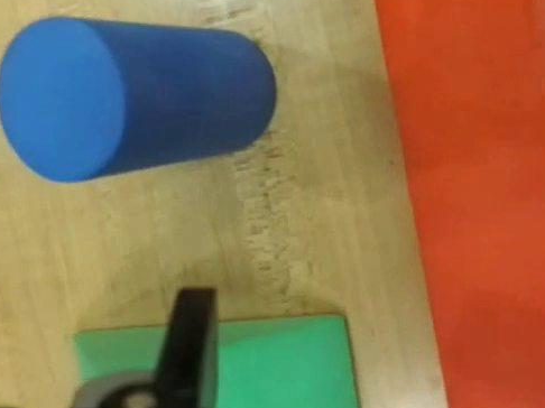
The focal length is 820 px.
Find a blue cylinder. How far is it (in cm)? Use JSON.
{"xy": [128, 96], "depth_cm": 18.4}
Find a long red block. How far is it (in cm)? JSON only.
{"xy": [467, 5], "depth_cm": 18.3}
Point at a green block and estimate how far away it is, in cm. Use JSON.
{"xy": [287, 402], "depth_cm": 24.7}
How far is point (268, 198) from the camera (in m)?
0.260
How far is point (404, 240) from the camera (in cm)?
24.3
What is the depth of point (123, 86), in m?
0.183
